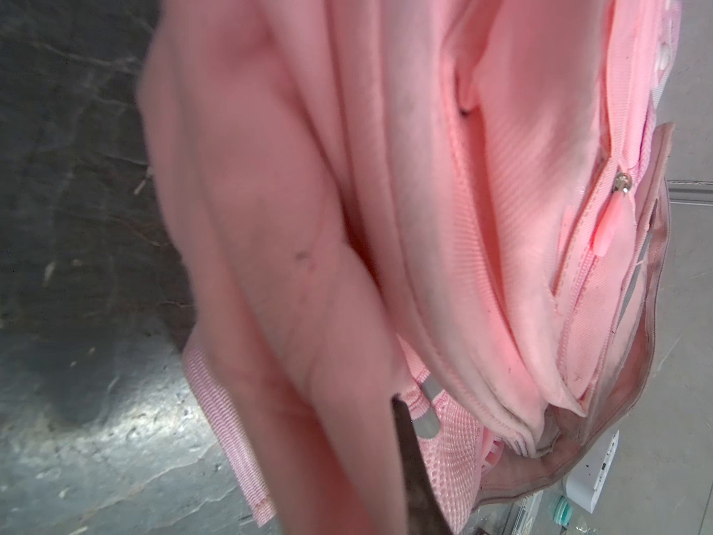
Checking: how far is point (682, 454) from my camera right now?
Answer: 54.9 centimetres
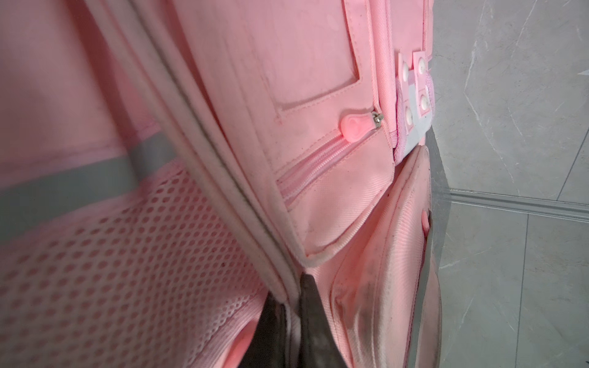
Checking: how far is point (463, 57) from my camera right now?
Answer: 35.2 centimetres
